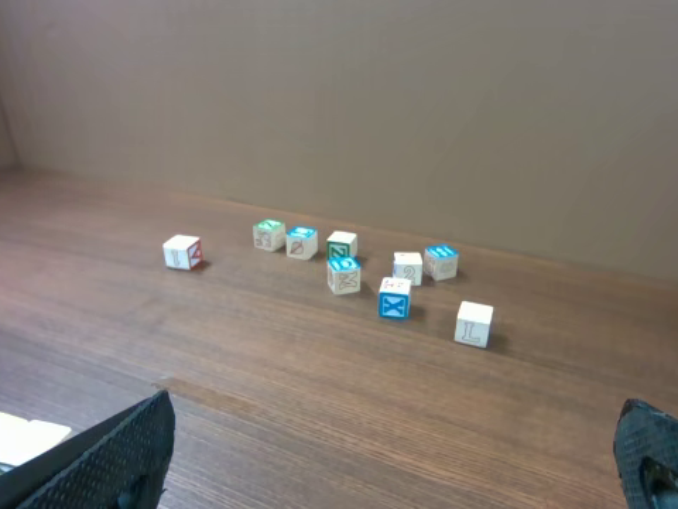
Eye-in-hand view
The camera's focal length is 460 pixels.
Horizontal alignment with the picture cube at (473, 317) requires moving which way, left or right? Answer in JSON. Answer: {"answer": "right"}
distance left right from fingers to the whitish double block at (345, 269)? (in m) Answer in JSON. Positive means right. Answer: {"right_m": -0.056}
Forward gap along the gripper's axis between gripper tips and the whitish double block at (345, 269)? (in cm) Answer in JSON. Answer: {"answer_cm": 36.8}
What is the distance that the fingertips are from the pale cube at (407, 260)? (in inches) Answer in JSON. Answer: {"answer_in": 16.9}
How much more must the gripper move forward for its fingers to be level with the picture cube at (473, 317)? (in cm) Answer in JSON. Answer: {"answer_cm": 29.0}
